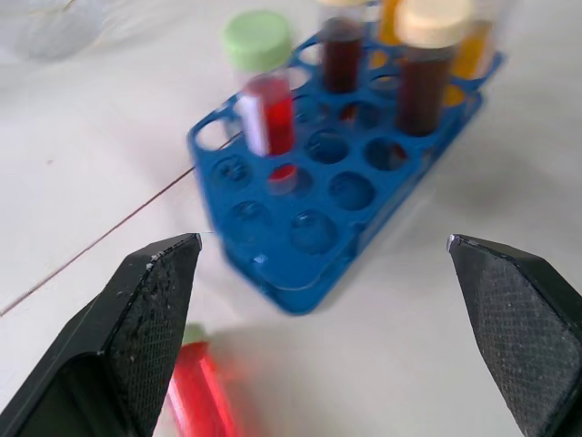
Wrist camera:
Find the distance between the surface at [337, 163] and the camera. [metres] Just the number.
0.221
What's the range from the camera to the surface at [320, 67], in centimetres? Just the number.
24.4
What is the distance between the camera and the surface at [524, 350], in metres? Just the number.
0.069
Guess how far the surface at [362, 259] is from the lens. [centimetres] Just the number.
23.2
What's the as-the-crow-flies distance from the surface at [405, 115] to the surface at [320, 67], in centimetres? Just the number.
6.9
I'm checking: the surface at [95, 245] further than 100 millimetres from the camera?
yep
